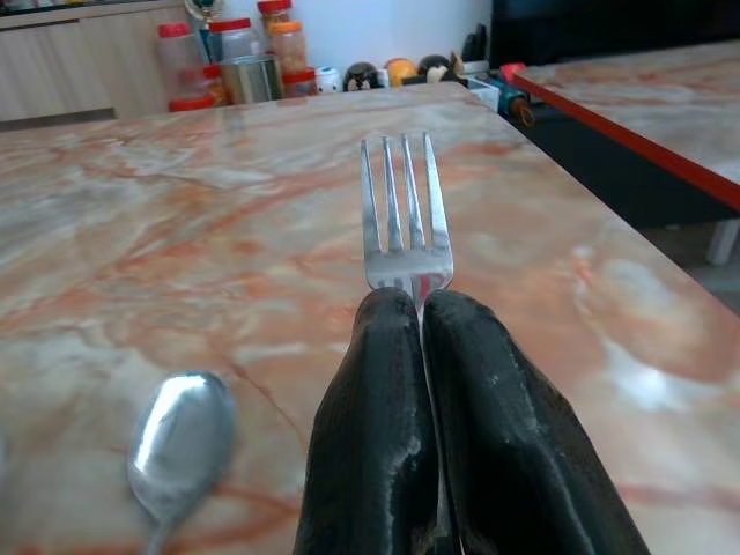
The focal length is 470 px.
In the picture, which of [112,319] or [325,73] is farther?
[325,73]

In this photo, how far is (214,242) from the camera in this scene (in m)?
0.36

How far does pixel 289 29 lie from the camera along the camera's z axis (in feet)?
4.08

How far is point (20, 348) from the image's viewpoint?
0.27 m

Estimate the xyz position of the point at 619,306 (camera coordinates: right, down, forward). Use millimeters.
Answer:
(132, 17, 248)

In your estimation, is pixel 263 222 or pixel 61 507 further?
pixel 263 222

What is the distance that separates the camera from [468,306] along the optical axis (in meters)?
0.08

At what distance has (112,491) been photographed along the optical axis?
18.3 cm

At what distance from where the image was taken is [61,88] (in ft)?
2.96

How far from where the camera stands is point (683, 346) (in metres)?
0.22

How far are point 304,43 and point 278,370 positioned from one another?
126.1 cm

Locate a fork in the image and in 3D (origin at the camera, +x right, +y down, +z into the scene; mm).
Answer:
(409,266), at (11, -2, 127)

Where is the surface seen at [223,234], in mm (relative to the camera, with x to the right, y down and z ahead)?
(-115, -32, 372)

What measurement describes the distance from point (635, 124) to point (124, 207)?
1.734 feet

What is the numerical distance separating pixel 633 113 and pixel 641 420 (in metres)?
0.46

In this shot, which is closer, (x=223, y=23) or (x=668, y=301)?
(x=668, y=301)

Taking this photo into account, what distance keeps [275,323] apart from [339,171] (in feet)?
0.79

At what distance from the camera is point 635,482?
16.4 centimetres
